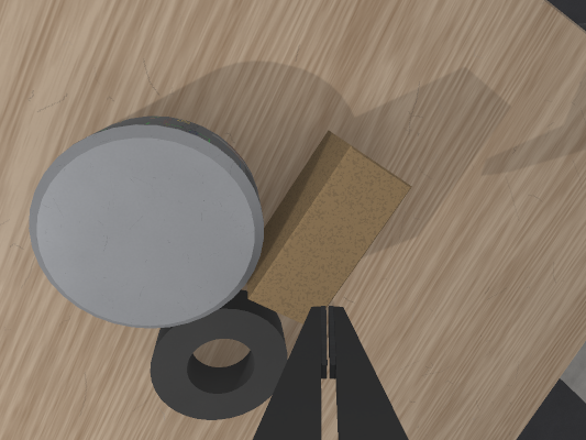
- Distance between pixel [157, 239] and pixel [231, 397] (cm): 9.9 cm
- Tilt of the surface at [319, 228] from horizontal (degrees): 0 deg
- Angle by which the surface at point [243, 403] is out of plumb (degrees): 90 deg
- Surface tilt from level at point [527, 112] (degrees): 0 deg
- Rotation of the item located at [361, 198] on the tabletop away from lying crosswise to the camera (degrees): 57 deg
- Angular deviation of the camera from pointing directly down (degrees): 22 deg
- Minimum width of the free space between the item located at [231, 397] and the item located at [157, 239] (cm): 0.4 cm
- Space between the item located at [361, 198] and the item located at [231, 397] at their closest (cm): 1.6 cm
